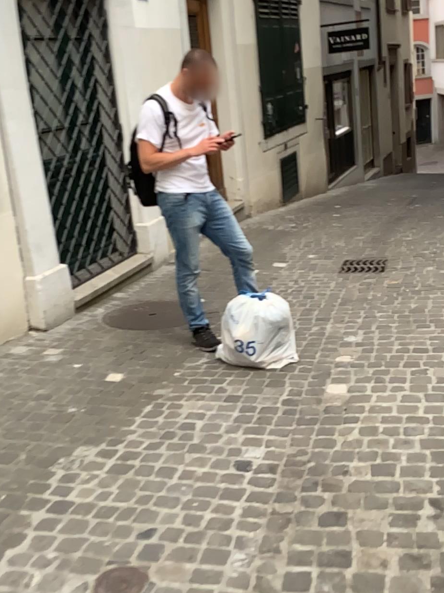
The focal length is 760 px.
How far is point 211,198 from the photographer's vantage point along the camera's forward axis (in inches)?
172

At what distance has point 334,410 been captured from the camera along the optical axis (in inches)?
139

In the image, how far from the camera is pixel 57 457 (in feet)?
10.9

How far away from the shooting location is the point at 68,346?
190 inches

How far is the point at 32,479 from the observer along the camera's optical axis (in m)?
3.14

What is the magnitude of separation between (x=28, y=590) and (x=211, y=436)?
1.14 metres

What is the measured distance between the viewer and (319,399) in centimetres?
366

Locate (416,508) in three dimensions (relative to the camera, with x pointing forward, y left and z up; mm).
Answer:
(2668, -667, -721)

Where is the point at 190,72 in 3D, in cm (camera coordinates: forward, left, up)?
(418, 18, 125)

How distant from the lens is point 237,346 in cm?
416

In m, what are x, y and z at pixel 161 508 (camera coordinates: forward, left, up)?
(2.86, 0.22, -0.77)

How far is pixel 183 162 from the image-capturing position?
4234mm

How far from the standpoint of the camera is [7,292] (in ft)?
16.1
